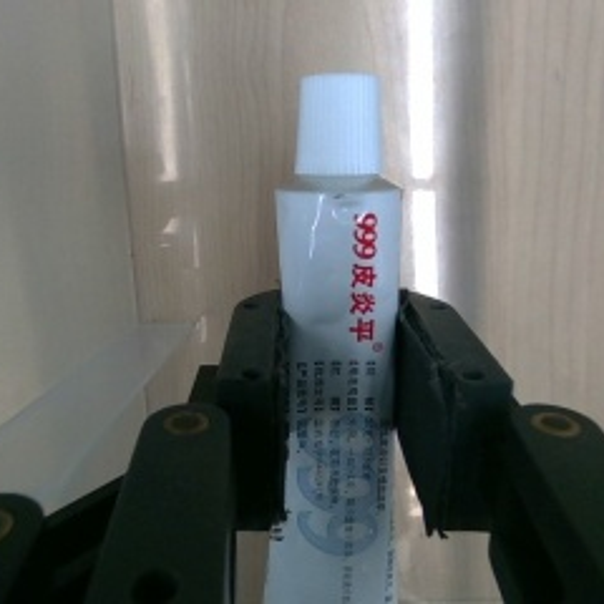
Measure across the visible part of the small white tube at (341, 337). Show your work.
Real size ≈ 1.8 cm
Edge pixels: (291, 337), (394, 338)
Size in the image = √((394 − 291)² + (338 − 337)²) = 103 px
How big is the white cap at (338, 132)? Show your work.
Real size ≈ 1.6 cm
Edge pixels: (338, 74), (338, 174)
Size in the image = 174 − 74 = 100 px
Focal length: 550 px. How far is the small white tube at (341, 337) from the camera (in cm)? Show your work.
Distance = focal length × real size ÷ size in the image = 550 × 1.8 ÷ 103 = 9.6 cm
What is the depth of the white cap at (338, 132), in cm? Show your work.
Distance = focal length × real size ÷ size in the image = 550 × 1.6 ÷ 100 = 8.8 cm
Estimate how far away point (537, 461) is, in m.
0.063
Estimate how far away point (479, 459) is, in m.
0.076
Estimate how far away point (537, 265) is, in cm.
15.1
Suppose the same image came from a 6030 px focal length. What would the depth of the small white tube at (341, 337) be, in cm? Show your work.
Distance = focal length × real size ÷ size in the image = 6030 × 1.8 ÷ 103 = 105.4 cm
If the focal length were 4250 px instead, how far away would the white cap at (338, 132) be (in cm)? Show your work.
Distance = focal length × real size ÷ size in the image = 4250 × 1.6 ÷ 100 = 68.0 cm
